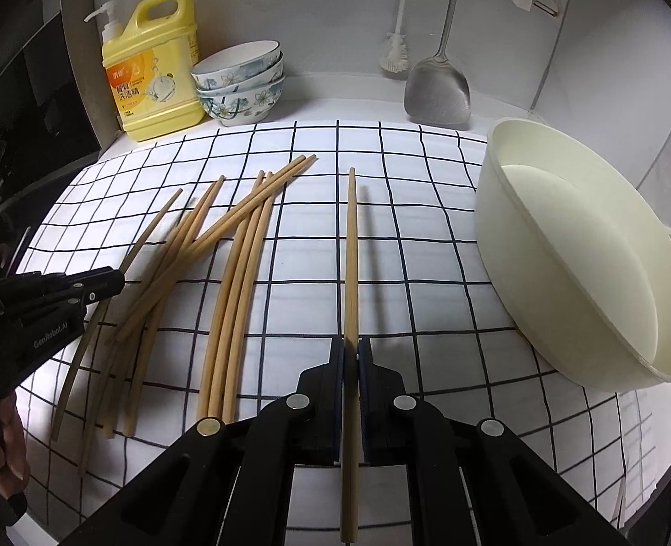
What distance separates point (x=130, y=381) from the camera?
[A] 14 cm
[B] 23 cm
[A]
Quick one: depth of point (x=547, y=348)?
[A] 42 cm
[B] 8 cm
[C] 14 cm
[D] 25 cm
[C]
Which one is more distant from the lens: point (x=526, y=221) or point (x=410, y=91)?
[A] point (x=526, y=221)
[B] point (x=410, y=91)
[B]
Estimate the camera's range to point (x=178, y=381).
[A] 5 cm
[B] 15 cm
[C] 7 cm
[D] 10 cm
[B]
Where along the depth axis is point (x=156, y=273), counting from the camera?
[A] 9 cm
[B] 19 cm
[B]
